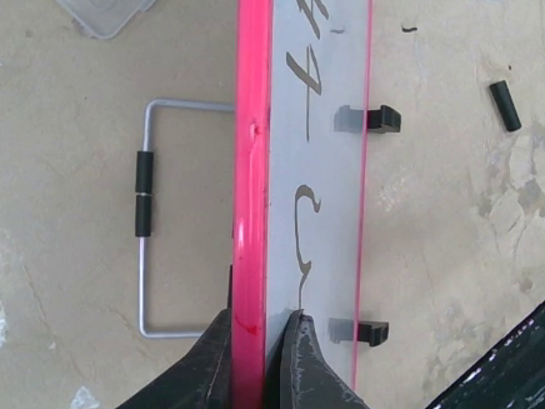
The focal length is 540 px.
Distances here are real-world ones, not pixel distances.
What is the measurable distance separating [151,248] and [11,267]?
83 mm

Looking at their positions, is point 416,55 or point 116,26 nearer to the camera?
point 116,26

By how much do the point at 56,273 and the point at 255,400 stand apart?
0.266m

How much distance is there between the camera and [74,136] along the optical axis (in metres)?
0.333

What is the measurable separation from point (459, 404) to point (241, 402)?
1.241 feet

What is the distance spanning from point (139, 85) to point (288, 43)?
238 mm

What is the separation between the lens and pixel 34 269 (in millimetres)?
330

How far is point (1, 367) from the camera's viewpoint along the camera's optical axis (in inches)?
12.86

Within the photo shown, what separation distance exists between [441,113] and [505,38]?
0.274 feet

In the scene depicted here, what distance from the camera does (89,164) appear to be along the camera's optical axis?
33.6 centimetres

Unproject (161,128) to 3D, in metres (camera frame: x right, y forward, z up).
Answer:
(-0.070, 0.348, 0.048)

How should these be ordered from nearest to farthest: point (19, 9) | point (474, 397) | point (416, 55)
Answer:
point (19, 9), point (416, 55), point (474, 397)

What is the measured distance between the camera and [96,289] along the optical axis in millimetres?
341

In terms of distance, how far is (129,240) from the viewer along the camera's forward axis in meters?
0.345

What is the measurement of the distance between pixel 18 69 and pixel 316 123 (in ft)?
0.751

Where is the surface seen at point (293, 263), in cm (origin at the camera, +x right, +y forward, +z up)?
(0.5, 13.8, -1.5)

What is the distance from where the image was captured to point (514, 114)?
418 mm

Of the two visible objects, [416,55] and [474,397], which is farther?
[474,397]

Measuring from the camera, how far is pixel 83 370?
0.340 meters

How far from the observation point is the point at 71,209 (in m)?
0.335

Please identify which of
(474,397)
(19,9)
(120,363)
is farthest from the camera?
(474,397)

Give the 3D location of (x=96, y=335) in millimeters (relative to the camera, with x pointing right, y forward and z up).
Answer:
(-112, 342, -84)

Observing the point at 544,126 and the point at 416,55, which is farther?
the point at 544,126
